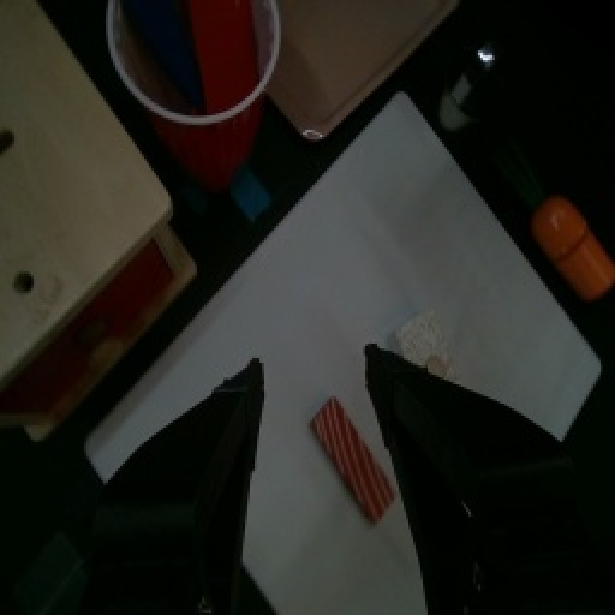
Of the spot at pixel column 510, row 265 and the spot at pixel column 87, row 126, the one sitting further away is the spot at pixel column 510, row 265.
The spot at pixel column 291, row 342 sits 318 mm from the camera.
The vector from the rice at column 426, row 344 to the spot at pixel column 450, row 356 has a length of 24 mm.
